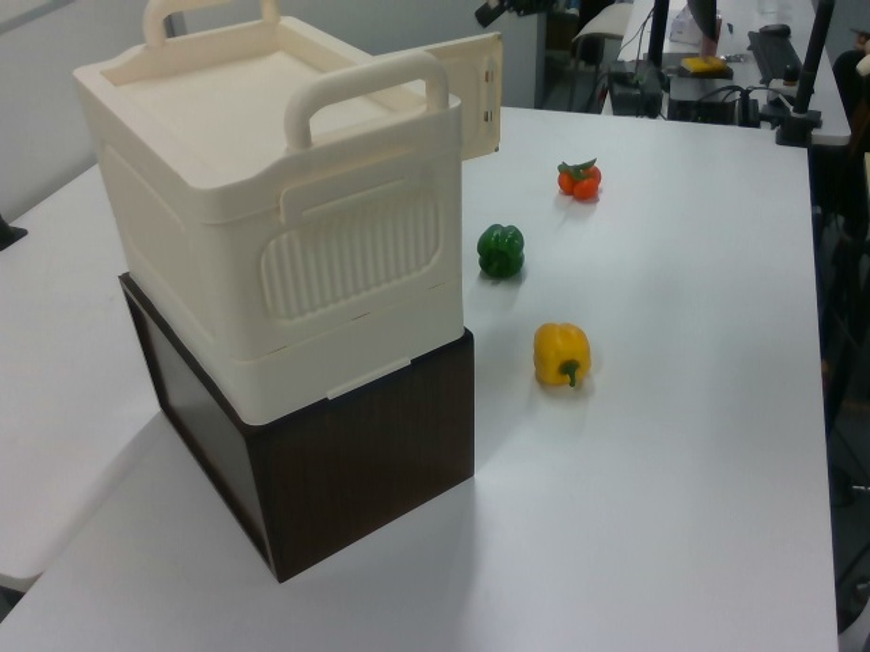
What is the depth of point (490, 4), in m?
1.103
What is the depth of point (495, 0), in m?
1.098
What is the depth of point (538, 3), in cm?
111.9
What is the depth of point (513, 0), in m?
1.102
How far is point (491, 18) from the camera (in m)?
1.115
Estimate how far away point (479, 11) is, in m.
1.112
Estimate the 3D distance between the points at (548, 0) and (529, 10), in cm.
2.8
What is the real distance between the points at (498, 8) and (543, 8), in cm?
6.7
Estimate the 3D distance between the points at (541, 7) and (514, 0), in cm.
4.5
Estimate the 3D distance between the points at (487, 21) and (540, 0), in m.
0.078
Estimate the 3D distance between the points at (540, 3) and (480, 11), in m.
0.083
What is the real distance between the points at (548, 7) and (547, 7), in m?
0.002
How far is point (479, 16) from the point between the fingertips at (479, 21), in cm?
0.7
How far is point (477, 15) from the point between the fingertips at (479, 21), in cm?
0.8
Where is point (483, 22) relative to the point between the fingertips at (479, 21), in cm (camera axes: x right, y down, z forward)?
0.5, 0.6, -1.0
